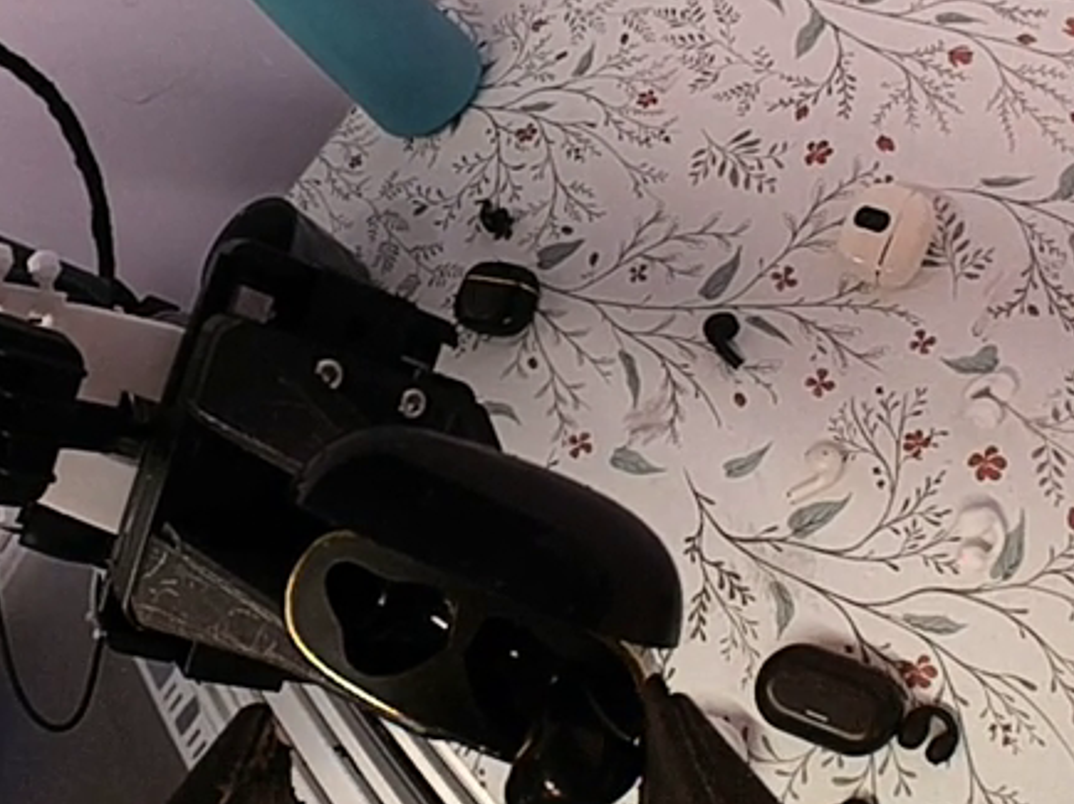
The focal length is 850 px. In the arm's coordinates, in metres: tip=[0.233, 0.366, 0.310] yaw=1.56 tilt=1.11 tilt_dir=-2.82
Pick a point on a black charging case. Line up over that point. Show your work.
Black charging case: pixel (825, 696)
Going straight down, the gripper lands at: (499, 741)
Offset right in the picture ≈ -0.006 m (as if seen from straight overhead; perspective puts the point's pixel right of the landing spot)
Offset up in the picture ≈ 0.019 m
Picture right, in the arm's axes = (cos(yaw), sin(yaw)) = (cos(1.56), sin(1.56)) = (0.011, 1.000)
Picture up, in the arm's axes = (-sin(yaw), cos(yaw)) = (-1.000, 0.011)
Move = offset right × picture right + offset up × picture up = -0.006 × (0.011, 1.000) + 0.019 × (-1.000, 0.011) = (-0.019, -0.006) m
Target = tip + move = (0.233, 0.366) + (-0.019, -0.006) = (0.214, 0.360) m
Distance to move = √((-0.019)² + (-0.006)²) = 0.01992 m
Lined up before moving (within 0.02 m)? 0.01992 < 0.02, so yes
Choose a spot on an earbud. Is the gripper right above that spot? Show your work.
Earbud: pixel (825, 458)
Going straight down, the gripper lands at: (499, 741)
Offset right in the picture ≈ 0.010 m
Offset up in the picture ≈ 0.128 m
Picture right, in the arm's axes = (cos(yaw), sin(yaw)) = (cos(1.56), sin(1.56)) = (0.011, 1.000)
Picture up, in the arm's axes = (-sin(yaw), cos(yaw)) = (-1.000, 0.011)
Move = offset right × picture right + offset up × picture up = 0.010 × (0.011, 1.000) + 0.128 × (-1.000, 0.011) = (-0.128, 0.011) m
Target = tip + move = (0.233, 0.366) + (-0.128, 0.011) = (0.105, 0.377) m
Distance to move = √((-0.128)² + 0.011²) = 0.128 m
Lined up (within 0.02 m)? 0.128 ≥ 0.02, so no
